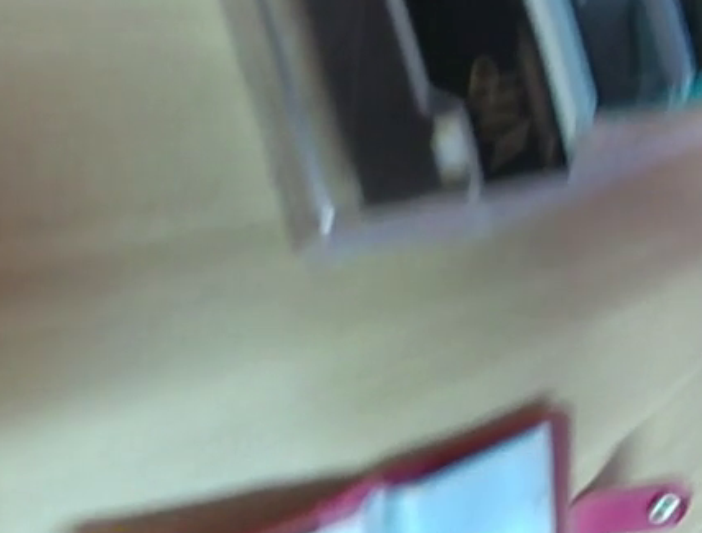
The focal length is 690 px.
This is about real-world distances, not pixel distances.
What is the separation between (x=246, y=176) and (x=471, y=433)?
4.01 inches

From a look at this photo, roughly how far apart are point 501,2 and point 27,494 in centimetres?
14.4

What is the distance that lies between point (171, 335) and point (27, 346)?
0.107ft

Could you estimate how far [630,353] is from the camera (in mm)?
246

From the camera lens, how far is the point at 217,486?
0.155m

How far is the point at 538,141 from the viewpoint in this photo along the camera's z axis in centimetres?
13.7

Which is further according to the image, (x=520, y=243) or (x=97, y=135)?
(x=520, y=243)

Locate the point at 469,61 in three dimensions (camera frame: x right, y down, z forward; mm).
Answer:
(25, -43, 139)

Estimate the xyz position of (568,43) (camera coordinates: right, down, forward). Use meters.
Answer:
(0.046, -0.046, 0.135)

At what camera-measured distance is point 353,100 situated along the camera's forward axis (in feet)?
0.519

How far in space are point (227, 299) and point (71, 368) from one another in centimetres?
3.9

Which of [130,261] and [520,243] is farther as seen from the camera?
[520,243]

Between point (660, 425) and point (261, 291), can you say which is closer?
point (261, 291)

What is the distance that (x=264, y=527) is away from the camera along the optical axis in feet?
0.534

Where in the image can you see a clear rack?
[305, 128]

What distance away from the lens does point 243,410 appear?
159 millimetres

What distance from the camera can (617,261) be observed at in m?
0.239

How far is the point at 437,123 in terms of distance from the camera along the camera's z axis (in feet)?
0.484
